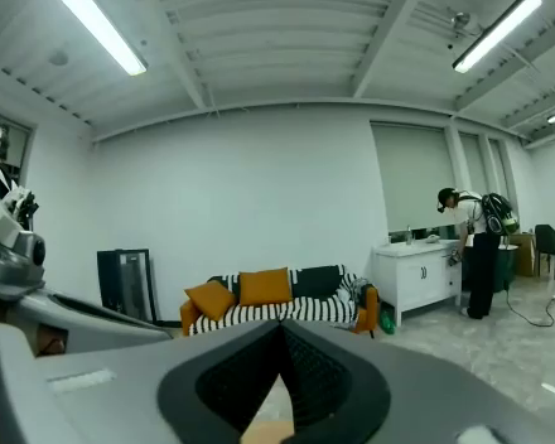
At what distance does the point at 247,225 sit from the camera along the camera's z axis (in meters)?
2.140

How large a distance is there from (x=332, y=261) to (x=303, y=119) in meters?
1.782

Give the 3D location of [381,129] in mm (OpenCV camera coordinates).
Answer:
(1464, -1325, 2365)

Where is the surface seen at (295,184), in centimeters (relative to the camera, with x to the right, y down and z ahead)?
(20.9, -42.9, 217.1)

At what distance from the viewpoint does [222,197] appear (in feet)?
7.126

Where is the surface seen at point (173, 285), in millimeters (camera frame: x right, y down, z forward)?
(-1259, 762, 2090)

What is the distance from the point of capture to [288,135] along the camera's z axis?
2226mm

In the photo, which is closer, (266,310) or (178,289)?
(266,310)

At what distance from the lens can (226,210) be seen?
215.9 centimetres

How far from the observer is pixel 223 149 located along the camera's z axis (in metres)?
2.223

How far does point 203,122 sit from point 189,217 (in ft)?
4.069

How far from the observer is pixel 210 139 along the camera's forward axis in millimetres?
2238

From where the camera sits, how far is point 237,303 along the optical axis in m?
1.867

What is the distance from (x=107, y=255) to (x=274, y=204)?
1990 millimetres

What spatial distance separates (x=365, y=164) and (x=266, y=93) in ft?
4.833

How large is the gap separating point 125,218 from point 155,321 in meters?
1.376

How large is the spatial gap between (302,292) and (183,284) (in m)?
1.387

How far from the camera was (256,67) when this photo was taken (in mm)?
1746

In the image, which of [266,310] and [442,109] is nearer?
[266,310]

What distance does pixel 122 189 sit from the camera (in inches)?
86.85

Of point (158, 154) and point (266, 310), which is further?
point (158, 154)
